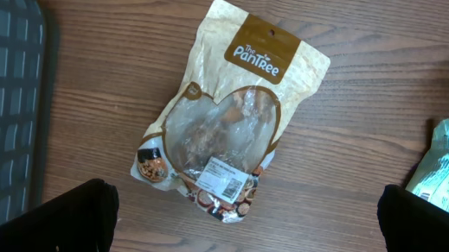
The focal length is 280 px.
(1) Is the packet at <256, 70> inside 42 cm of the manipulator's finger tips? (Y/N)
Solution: Y
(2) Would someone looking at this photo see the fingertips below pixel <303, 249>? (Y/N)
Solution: N
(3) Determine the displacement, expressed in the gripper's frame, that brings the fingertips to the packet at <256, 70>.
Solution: right: 1.3 cm; down: 3.6 cm; forward: 21.8 cm
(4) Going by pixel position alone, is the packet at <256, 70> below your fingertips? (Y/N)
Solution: N
